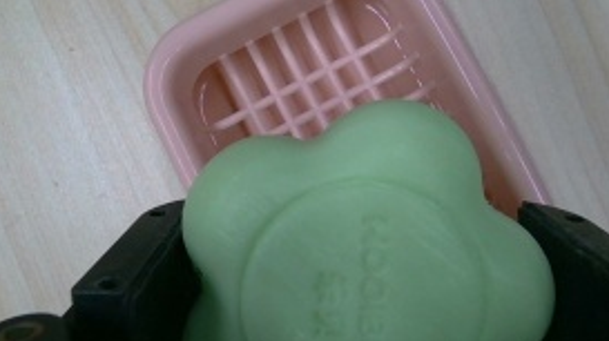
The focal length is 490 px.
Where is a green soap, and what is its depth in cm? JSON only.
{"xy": [373, 304], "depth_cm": 6.6}
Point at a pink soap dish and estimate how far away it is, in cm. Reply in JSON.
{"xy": [335, 39], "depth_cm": 14.9}
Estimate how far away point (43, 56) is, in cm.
16.7
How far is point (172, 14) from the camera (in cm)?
16.5
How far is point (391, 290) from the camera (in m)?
0.065
